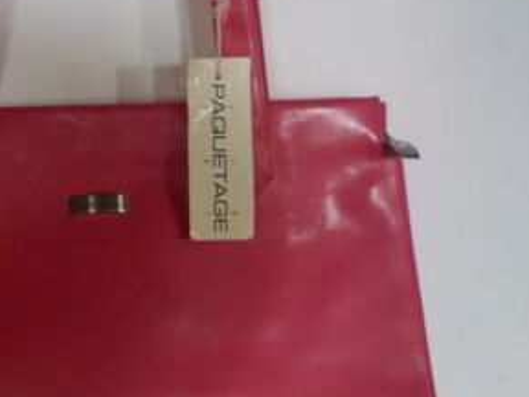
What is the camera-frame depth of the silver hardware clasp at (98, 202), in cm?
60.0
